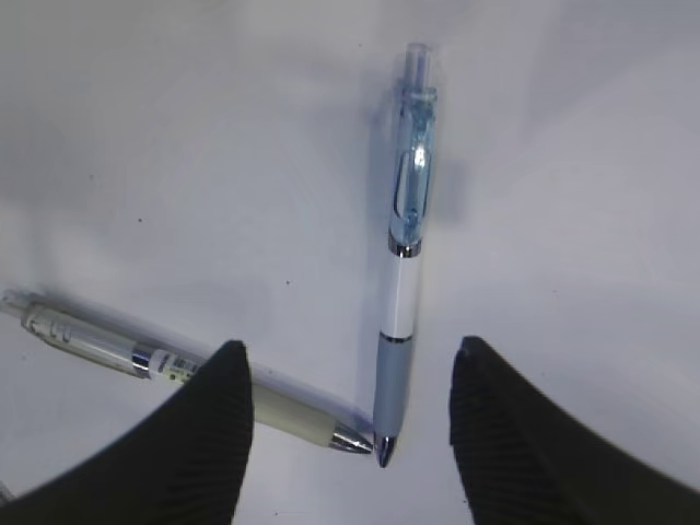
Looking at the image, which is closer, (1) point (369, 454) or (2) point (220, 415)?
(2) point (220, 415)

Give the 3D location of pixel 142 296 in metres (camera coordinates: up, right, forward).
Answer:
(-0.021, -0.079, 0.204)

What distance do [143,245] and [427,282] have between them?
0.341 feet

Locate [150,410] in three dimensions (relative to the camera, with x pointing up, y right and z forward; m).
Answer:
(-0.068, -0.082, 0.218)

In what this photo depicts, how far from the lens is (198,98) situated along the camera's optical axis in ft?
0.590

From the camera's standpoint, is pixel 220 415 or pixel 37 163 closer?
pixel 220 415

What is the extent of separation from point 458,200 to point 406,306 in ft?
0.133

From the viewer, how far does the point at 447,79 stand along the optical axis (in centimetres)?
17.0

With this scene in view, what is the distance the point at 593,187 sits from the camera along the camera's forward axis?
175 millimetres

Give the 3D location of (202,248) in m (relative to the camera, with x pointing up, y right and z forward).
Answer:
(-0.003, -0.054, 0.195)

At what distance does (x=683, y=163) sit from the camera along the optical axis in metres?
0.170

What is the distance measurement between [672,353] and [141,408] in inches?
7.90

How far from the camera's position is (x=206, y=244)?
7.67 inches

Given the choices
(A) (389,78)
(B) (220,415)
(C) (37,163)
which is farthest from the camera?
(C) (37,163)

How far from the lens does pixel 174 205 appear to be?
0.629ft

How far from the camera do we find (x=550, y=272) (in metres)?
0.185

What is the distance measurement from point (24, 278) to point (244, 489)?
12.1 centimetres

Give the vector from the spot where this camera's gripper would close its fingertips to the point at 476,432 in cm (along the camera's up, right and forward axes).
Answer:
(-1.0, 2.4, -2.1)

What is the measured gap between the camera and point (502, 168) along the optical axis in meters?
0.176

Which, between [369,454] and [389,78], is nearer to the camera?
[389,78]

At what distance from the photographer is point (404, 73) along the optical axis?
170 mm

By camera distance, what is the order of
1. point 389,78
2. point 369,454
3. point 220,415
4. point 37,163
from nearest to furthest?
point 220,415
point 389,78
point 37,163
point 369,454

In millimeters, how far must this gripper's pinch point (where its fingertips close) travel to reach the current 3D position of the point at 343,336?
80

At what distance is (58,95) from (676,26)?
19.8 centimetres

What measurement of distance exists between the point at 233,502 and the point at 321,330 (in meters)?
0.098

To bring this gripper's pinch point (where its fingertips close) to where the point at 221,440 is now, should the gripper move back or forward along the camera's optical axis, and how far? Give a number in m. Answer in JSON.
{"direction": "back", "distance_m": 0.026}

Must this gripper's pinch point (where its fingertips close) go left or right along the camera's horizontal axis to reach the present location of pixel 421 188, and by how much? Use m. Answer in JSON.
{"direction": "right", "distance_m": 0.024}
